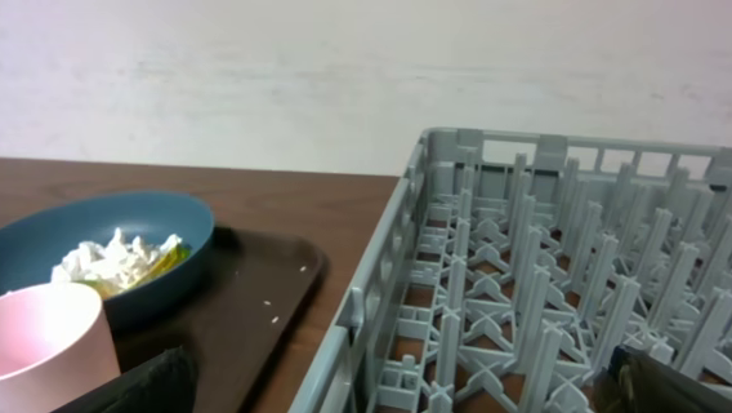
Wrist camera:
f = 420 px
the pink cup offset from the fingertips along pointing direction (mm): 86
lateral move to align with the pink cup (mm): left: 169
